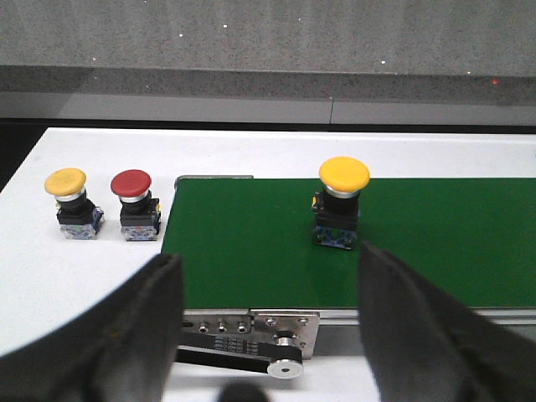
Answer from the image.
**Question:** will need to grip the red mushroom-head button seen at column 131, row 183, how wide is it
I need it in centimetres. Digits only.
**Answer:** 3.7

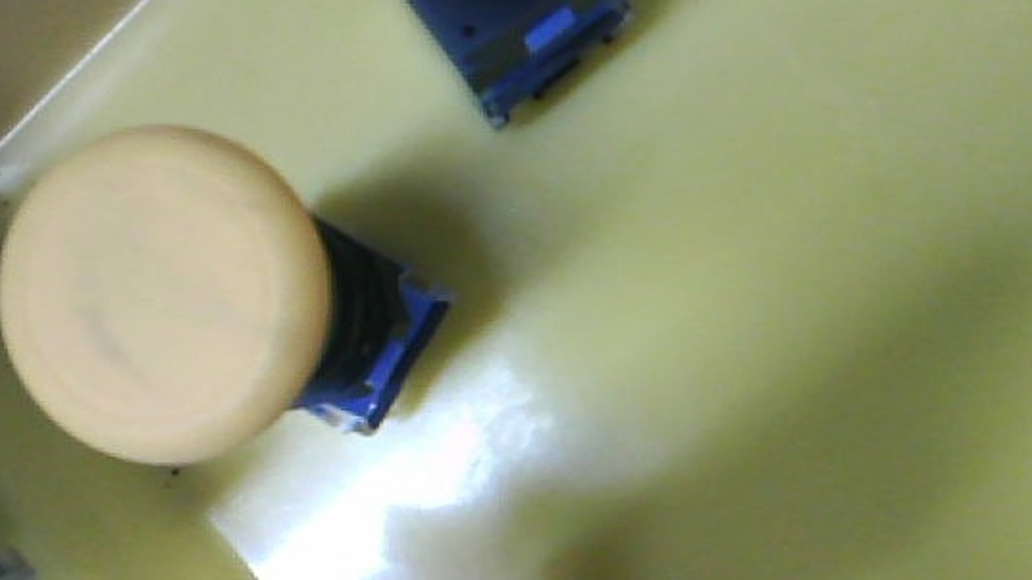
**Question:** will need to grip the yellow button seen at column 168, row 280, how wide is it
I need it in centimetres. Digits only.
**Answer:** 3.8

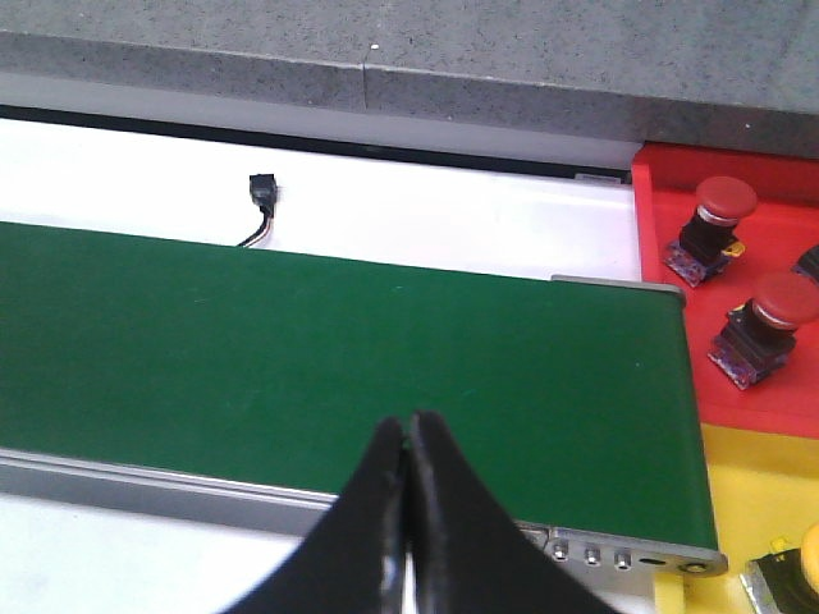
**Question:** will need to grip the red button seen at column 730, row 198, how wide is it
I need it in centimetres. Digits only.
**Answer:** 3.6

